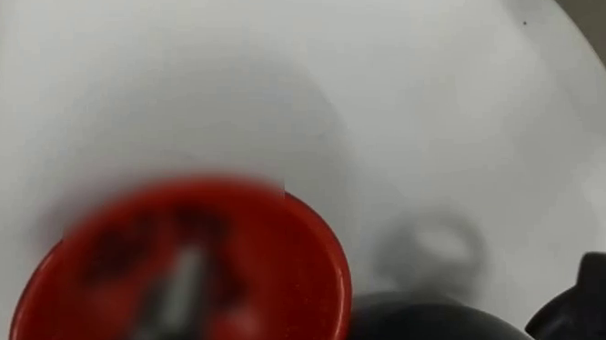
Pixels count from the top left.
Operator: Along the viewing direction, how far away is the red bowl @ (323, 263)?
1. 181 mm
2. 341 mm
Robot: 2.
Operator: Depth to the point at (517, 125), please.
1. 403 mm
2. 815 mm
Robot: 1.
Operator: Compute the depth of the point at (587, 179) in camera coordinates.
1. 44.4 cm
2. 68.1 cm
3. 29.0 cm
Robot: 1.
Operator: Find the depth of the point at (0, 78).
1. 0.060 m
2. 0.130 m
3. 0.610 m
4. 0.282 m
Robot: 4.
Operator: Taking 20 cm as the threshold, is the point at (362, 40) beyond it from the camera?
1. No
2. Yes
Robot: 2.
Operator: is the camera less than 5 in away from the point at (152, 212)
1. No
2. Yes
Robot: 1.
